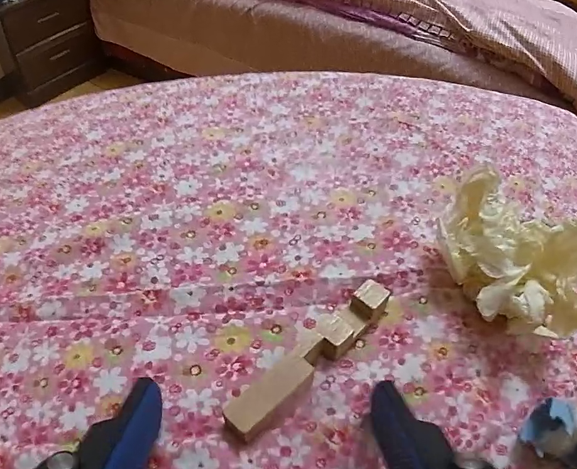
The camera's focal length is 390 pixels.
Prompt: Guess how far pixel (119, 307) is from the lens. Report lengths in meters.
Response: 0.14 meters

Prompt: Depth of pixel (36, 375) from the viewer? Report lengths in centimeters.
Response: 12 centimeters

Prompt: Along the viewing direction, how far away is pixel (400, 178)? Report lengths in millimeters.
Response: 203 millimeters

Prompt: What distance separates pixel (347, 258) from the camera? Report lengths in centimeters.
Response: 16 centimeters

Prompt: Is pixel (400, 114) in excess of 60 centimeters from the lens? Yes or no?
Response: No

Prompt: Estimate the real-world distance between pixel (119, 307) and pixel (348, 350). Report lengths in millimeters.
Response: 91 millimeters

